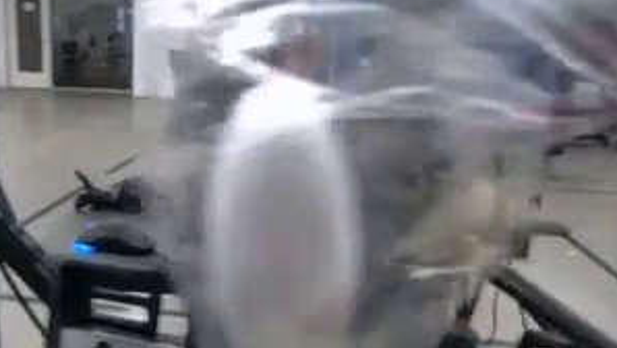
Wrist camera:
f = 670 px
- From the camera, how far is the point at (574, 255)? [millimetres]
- Around 4402 millimetres.
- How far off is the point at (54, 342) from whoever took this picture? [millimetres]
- The point at (54, 342) sits about 217 millimetres away.
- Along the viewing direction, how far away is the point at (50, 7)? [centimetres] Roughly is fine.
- It's about 480 centimetres away.
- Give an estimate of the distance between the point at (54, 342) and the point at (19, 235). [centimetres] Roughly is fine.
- It comes to 37 centimetres.
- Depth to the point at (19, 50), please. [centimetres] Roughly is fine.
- It's about 483 centimetres away.
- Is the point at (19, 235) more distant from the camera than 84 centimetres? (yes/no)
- No
